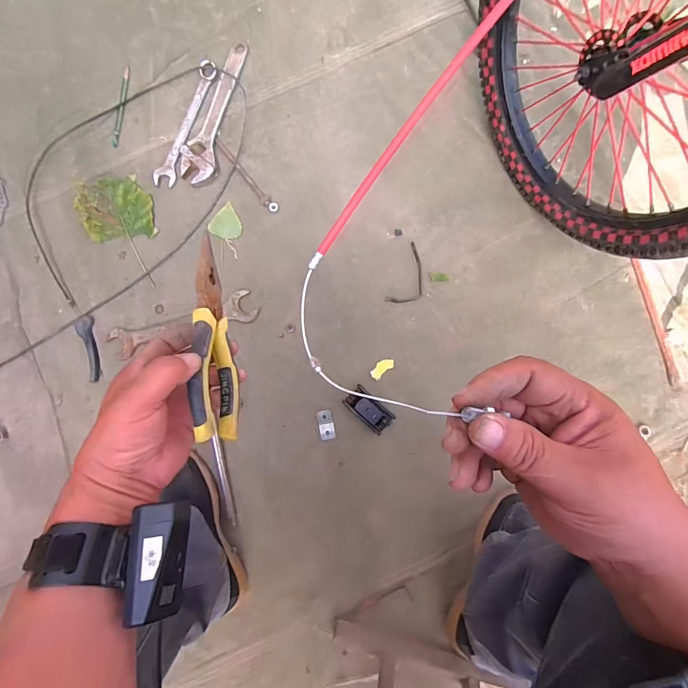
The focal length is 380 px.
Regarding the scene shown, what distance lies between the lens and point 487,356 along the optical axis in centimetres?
68.1

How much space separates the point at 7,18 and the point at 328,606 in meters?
1.190

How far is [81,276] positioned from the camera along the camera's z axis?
2.287 ft

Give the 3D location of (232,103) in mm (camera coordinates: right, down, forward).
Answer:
(-205, -442, 702)

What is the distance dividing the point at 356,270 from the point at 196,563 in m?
0.508

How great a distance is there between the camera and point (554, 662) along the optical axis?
31.3cm

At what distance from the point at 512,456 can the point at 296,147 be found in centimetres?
68.3

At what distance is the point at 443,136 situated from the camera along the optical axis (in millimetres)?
697

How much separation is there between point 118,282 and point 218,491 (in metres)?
0.419

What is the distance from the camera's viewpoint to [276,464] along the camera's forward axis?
0.668 m

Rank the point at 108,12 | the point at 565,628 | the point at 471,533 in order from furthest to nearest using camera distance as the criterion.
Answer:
the point at 108,12 > the point at 471,533 > the point at 565,628

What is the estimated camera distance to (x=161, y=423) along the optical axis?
289 mm

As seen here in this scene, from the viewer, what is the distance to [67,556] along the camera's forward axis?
241mm

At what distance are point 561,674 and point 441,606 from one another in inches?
14.53

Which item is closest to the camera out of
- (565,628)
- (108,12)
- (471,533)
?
(565,628)

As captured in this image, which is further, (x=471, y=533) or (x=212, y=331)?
(x=471, y=533)

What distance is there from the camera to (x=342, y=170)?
0.701 meters

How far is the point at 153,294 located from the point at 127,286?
5.2cm

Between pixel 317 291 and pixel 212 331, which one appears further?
pixel 317 291

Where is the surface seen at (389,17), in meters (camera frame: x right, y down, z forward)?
(0.084, -0.607, 0.710)

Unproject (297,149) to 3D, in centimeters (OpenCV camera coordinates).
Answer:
(-8.5, -35.7, 70.2)

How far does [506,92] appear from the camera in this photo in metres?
0.622
